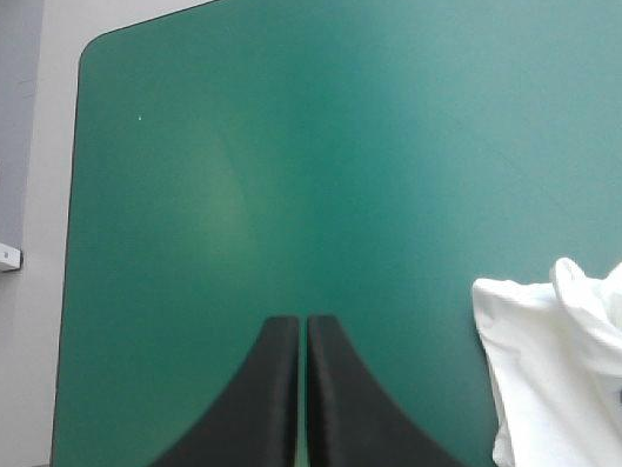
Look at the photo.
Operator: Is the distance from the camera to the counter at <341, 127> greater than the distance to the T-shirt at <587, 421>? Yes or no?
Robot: Yes.
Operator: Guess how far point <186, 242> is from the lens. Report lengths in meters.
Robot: Close to 0.517 meters.
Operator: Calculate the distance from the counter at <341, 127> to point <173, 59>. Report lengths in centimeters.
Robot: Straight line: 20.8 centimeters.
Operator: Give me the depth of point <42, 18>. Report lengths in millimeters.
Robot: About 2017 millimeters.
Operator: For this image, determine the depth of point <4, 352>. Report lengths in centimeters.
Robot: The depth is 159.9 centimeters.
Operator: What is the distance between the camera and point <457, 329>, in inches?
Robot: 16.9 inches.
